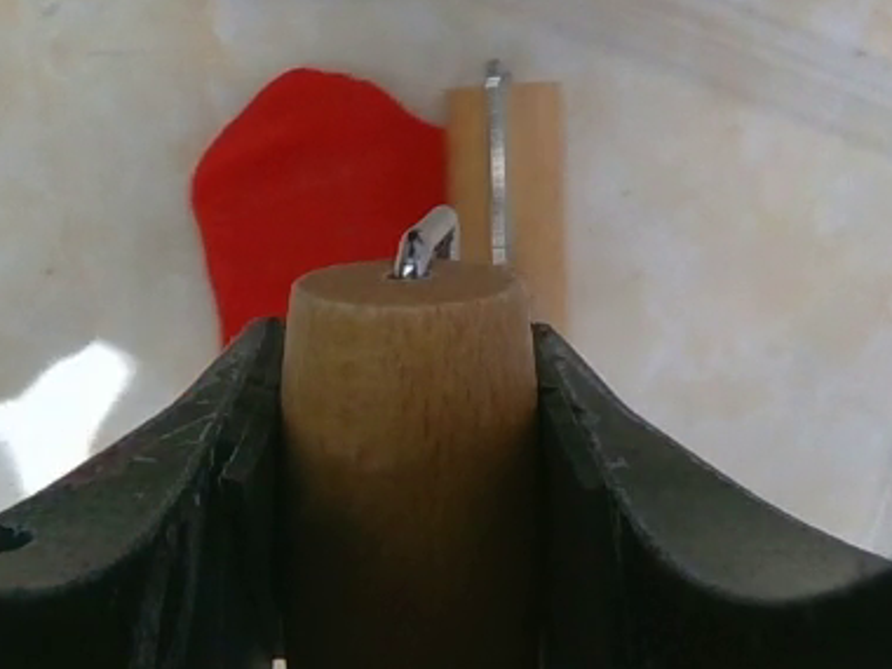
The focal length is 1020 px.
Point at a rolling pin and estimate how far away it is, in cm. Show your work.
Position in the image: (411, 475)
Edges: (287, 488), (536, 488)
Span in pixels = 536 - 287 = 249 px
Actual span ≈ 2.7 cm
Distance from the camera = focal length * actual span / span in pixels = 1020 * 2.7 / 249 = 11.1 cm
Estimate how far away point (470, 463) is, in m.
0.106
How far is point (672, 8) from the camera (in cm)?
29.6
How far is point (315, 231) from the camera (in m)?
0.268
